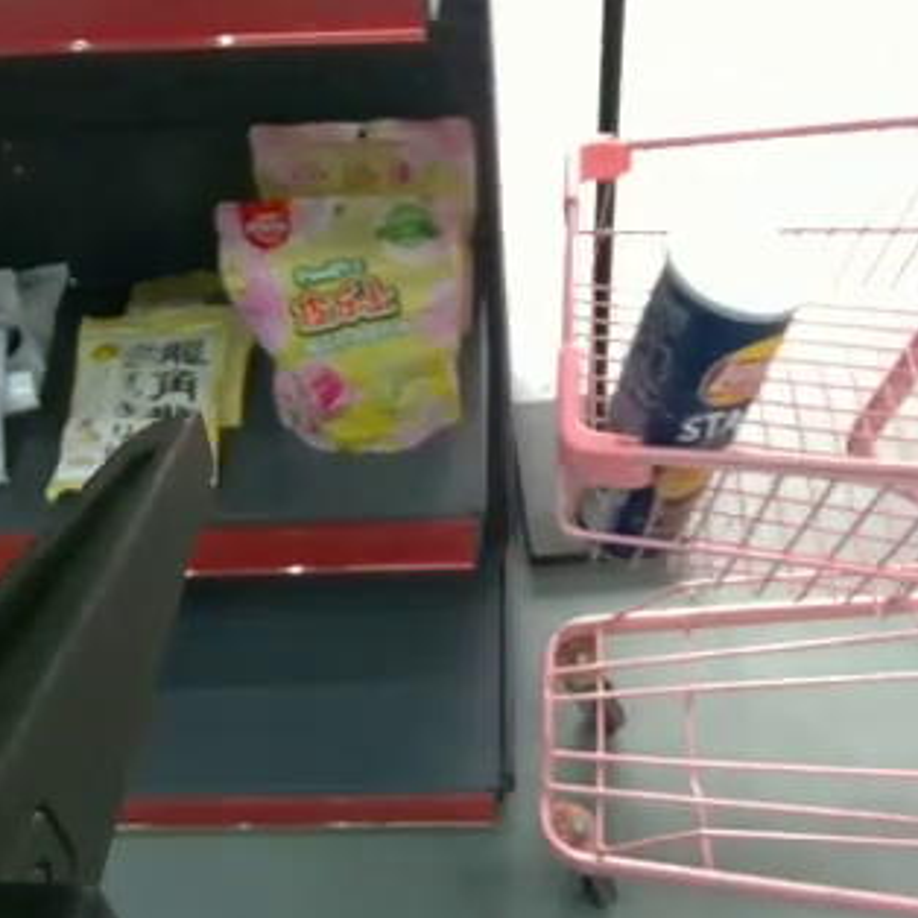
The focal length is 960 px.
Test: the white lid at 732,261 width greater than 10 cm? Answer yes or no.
no
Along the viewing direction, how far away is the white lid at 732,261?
425 mm
